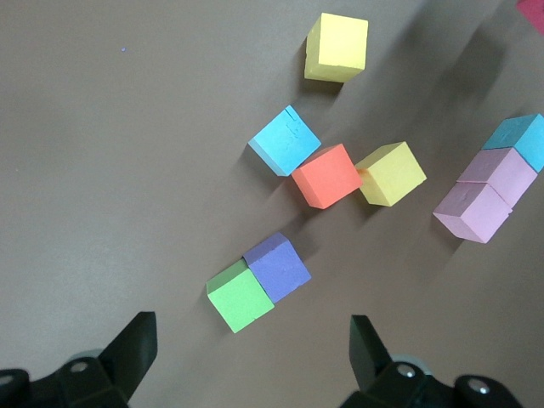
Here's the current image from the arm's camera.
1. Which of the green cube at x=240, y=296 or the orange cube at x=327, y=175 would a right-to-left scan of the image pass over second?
the green cube
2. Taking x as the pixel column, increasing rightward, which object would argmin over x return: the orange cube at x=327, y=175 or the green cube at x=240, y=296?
the green cube
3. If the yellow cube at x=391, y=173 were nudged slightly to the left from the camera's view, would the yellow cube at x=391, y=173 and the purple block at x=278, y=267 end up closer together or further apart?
closer together
